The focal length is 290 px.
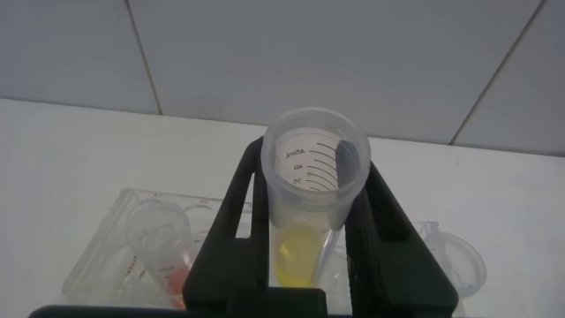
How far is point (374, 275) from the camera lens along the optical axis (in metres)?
0.07

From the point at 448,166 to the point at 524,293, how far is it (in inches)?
6.02

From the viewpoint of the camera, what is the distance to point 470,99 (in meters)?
0.33

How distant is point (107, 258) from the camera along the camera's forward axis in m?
0.26

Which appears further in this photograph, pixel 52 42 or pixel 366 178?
pixel 52 42

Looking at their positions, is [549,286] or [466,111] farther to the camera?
[466,111]

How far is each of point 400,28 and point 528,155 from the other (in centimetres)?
25.7

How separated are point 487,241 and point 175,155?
0.36 metres

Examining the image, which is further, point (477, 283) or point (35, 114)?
point (35, 114)

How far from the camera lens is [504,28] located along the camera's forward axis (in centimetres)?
27.6

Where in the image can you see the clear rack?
[105, 243]

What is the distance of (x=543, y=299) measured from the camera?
0.806 feet

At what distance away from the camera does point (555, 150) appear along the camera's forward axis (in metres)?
0.37

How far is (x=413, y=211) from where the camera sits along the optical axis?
30.6cm

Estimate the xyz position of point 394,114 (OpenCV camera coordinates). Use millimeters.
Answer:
(143, -60, 360)

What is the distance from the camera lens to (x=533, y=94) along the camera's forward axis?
0.32 m

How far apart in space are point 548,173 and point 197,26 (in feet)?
1.49

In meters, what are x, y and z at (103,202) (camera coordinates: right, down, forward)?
(-0.190, 0.044, 0.306)
